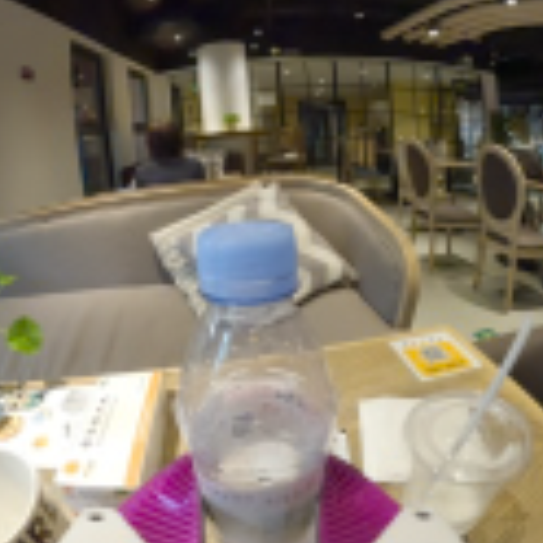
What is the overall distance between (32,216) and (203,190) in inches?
27.49

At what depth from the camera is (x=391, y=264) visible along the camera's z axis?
1003mm

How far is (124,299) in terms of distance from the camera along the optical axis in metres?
1.244

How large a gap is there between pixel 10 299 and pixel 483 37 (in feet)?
20.597

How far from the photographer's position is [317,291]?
1144 millimetres

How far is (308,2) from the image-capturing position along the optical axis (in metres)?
3.968

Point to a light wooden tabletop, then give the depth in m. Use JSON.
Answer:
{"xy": [536, 409], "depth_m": 0.336}

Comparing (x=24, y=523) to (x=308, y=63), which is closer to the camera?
(x=24, y=523)

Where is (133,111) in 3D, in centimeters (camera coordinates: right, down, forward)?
(-186.2, -223.3, 469.5)

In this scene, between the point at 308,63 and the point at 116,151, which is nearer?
the point at 116,151

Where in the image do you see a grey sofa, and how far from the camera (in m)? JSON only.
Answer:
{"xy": [98, 264], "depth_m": 1.326}

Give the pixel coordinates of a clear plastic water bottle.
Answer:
[260,431]

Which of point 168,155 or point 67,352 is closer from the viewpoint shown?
point 67,352

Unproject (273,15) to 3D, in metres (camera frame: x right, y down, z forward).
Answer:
(0.057, -3.599, 4.450)

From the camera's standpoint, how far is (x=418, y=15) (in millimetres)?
3829

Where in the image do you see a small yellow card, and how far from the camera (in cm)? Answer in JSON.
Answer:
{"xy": [435, 361], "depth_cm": 45.5}

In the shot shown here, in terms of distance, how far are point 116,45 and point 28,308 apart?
3844 millimetres

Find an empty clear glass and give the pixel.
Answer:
(470,457)

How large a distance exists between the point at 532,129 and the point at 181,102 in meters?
5.820

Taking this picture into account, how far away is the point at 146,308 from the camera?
46.42 inches

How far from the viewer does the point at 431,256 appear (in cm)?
292.1

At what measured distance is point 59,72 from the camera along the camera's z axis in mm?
2561
